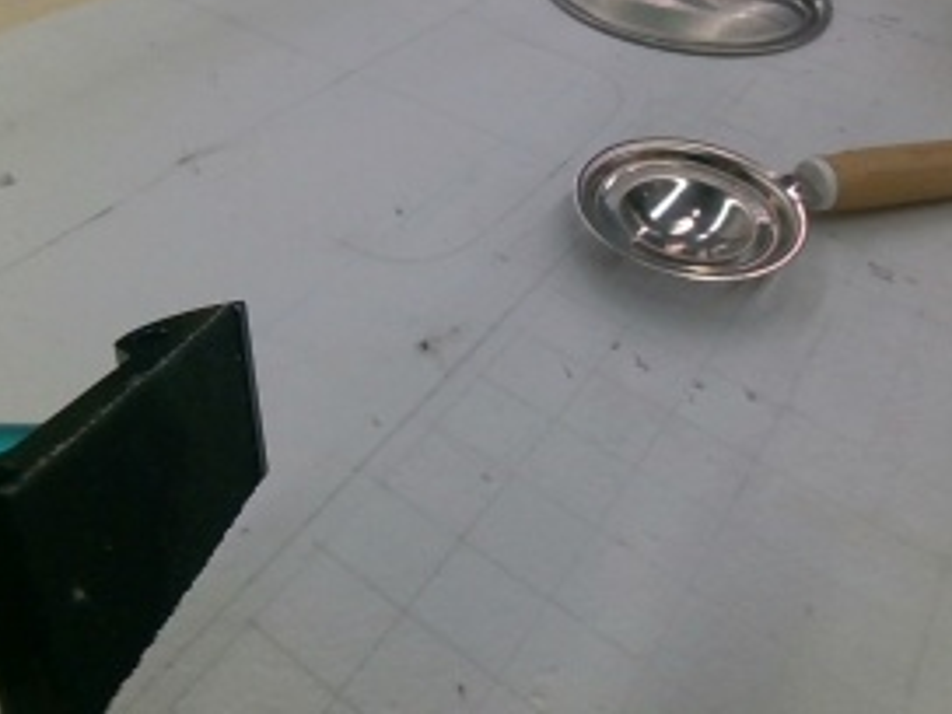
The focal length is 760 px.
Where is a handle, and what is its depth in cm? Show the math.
Pixel: (869, 180)
Edges: (938, 140), (945, 199)
Size in the image = sqrt((945 - 938)**2 + (199 - 140)**2) = 59 px
True size ~ 2.1 cm
Depth = focal length * true size / size in the image = 760 * 2.1 / 59 = 27.1 cm
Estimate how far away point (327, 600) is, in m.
0.16
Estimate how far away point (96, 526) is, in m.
0.06
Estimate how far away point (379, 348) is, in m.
0.21
